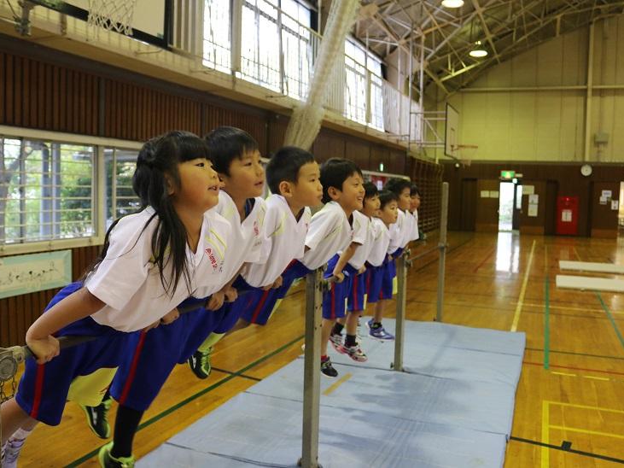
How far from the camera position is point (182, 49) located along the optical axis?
18.6 ft

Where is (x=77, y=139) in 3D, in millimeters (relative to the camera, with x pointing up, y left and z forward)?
(827, 2058, 5084)

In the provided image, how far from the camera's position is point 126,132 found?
5.67m

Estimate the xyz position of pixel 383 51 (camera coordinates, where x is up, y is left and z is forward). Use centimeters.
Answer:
(510, -201, 1604)

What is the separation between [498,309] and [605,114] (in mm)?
15179

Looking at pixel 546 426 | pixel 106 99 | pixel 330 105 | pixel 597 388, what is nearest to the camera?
pixel 546 426

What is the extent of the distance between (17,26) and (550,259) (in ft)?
40.0

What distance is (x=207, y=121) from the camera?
6.84 m

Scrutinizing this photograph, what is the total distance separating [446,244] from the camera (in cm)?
635

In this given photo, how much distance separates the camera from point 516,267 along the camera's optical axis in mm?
11788

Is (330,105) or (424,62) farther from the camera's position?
(424,62)

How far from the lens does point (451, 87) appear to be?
21061 mm

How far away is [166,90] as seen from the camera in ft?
20.0

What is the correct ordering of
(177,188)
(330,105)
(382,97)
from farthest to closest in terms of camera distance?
1. (382,97)
2. (330,105)
3. (177,188)

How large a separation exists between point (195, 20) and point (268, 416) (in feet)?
13.3

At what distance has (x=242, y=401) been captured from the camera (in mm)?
3896

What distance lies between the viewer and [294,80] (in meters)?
8.53

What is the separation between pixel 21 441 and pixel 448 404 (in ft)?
9.10

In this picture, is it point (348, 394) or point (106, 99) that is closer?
point (348, 394)

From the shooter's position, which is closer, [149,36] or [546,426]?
[546,426]

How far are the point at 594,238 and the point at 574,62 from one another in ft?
20.1

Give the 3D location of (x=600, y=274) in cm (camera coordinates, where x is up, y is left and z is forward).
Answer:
(-78, -556, 1098)

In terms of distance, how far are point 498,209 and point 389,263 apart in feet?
57.2
